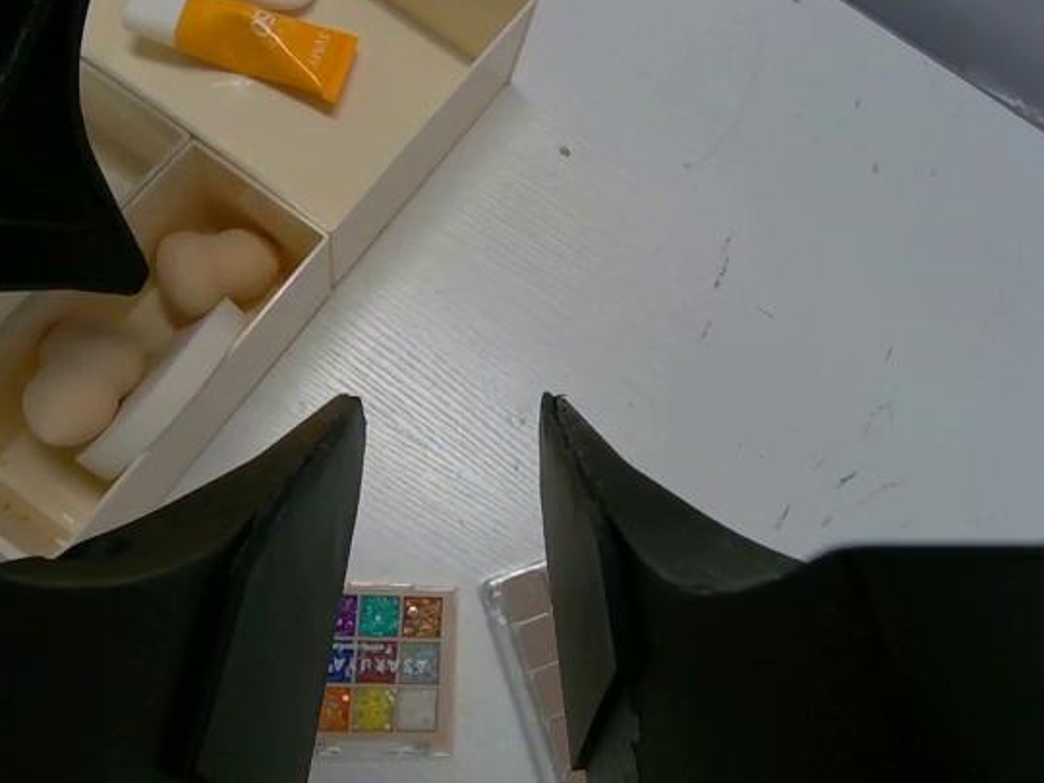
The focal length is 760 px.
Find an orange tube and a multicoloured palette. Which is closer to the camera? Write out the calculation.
Orange tube: at (244, 39), depth ≈ 39.0 cm
Multicoloured palette: at (377, 660), depth ≈ 33.3 cm
Depths: 33.3 < 39.0
Closer to the camera: multicoloured palette
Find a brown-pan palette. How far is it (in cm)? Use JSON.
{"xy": [521, 602], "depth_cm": 34.9}
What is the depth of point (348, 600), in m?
0.338
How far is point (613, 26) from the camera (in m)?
0.463
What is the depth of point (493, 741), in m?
0.334
